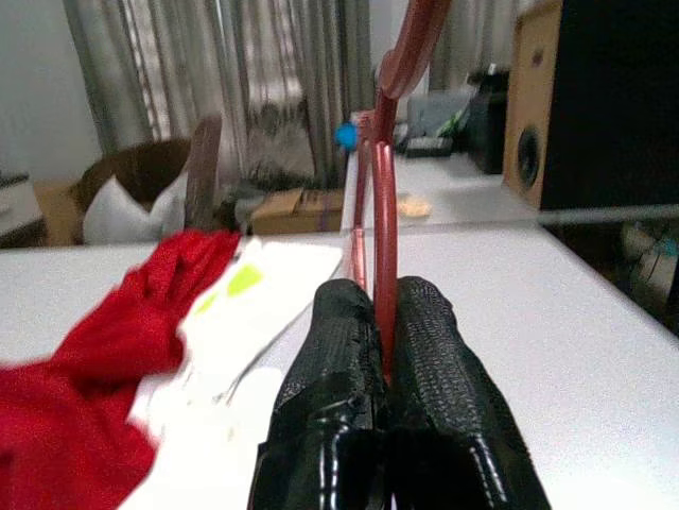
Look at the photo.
> What's the camera's distance to the spot at pixel <523, 159>? Reply in plain English.
Roughly 78.6 cm from the viewpoint.
> Next: the spot at pixel <199, 300> or the spot at pixel <114, 294>, which is closer to the camera? Reply in plain English.
The spot at pixel <114, 294>, I think.
> Measure the straight-line distance from the spot at pixel <263, 302> to the spot at pixel <114, 294>. Reply in plain English.
roughly 15.4 cm
> what is distance of the spot at pixel <263, 302> to the camera
Reply in plain English.
It's 48.7 cm away.
> the spot at pixel <163, 259> further than 30 cm from cam
(Y/N)
Y
> Quick one: depth of the spot at pixel <509, 139>? Reply in plain English.
Around 85.3 cm.
> The spot at pixel <509, 139> is how far from the spot at pixel <27, 453>? Reply in plain English.
I get 87.1 cm.
